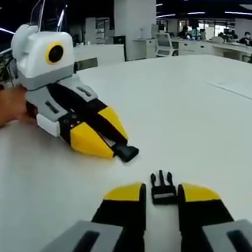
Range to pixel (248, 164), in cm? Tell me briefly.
Pixel (248, 164) sits 13.1 centimetres from the camera.
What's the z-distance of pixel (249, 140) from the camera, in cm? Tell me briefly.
The distance from the camera to pixel (249, 140) is 16.1 centimetres.
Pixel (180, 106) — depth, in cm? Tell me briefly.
From the viewpoint of this photo, pixel (180, 106) is 26.2 centimetres away.
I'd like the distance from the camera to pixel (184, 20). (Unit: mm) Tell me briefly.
Relative to the camera, pixel (184, 20) sits at a depth of 4686 millimetres.
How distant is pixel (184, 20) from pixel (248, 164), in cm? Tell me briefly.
In the real scene, pixel (248, 164) and pixel (184, 20) are separated by 626.9 centimetres, point to point.
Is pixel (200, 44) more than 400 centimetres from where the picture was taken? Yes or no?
No.
